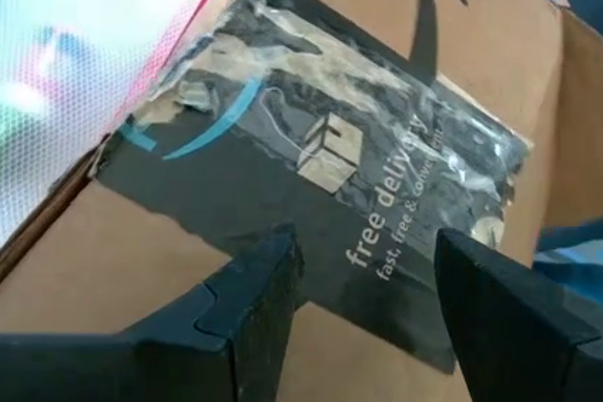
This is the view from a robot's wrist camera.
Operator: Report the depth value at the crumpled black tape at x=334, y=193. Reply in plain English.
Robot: Along the camera's viewing axis, the crumpled black tape at x=334, y=193 is 12.1 cm out.
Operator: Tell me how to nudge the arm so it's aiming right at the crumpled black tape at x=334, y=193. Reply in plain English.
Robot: The planar move that aligns the end effector with the crumpled black tape at x=334, y=193 is 0.4 cm to the left and 0.8 cm up.
